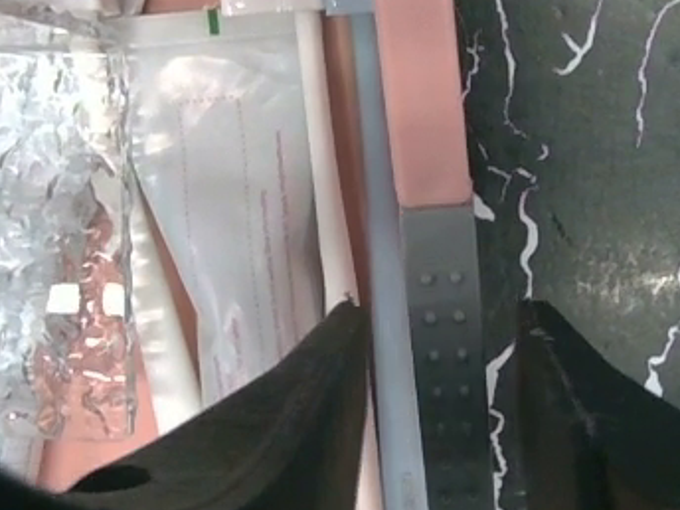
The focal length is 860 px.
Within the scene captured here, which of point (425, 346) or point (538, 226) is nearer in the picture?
point (425, 346)

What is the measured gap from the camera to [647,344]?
0.708 ft

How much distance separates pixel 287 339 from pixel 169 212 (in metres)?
0.040

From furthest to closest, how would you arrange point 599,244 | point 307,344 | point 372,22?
point 599,244
point 372,22
point 307,344

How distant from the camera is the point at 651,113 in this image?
19.6 centimetres

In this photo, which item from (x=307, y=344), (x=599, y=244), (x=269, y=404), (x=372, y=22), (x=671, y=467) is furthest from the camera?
(x=599, y=244)

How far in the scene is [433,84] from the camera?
0.389 feet

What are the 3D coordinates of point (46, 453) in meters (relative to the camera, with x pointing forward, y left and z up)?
(0.234, 0.074, -0.051)

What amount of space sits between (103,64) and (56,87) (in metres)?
0.011

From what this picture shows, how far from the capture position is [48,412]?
221mm

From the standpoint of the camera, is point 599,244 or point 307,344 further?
point 599,244

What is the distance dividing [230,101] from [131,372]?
2.90 inches

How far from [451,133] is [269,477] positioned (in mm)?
62

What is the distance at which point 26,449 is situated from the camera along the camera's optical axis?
225 mm

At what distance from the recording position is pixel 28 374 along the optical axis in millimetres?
215

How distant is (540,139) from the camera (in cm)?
20.3

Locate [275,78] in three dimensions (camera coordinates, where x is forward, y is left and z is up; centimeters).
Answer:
(18.9, 1.4, 3.9)

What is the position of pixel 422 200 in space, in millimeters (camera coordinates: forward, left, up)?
(124, -12, 8)

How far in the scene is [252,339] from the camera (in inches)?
8.12

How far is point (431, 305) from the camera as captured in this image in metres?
0.130

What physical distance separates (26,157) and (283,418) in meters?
0.124

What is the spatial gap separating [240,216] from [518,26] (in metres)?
0.078

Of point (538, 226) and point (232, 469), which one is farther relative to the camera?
point (538, 226)
